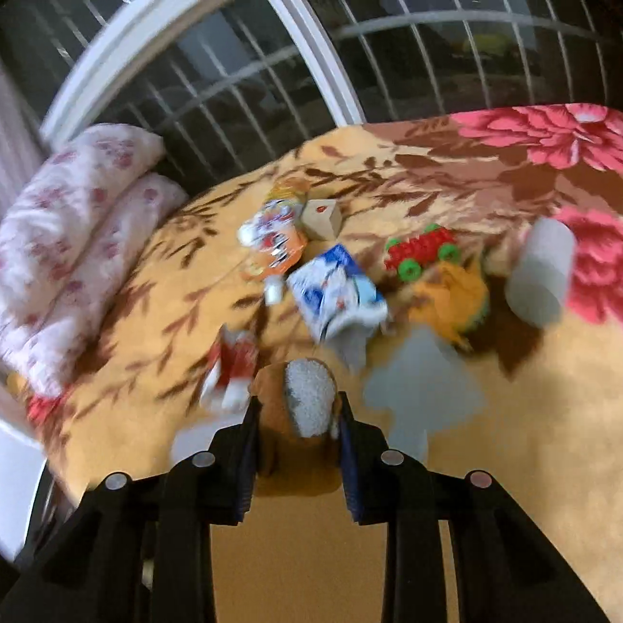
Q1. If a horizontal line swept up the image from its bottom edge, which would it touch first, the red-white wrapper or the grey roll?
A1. the red-white wrapper

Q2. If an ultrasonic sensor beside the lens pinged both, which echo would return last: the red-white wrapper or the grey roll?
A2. the red-white wrapper

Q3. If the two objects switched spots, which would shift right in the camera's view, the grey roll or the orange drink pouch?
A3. the orange drink pouch

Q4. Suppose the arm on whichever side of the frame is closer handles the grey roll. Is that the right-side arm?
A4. yes

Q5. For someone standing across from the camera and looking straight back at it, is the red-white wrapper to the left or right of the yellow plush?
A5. right

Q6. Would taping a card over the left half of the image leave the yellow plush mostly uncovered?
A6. yes

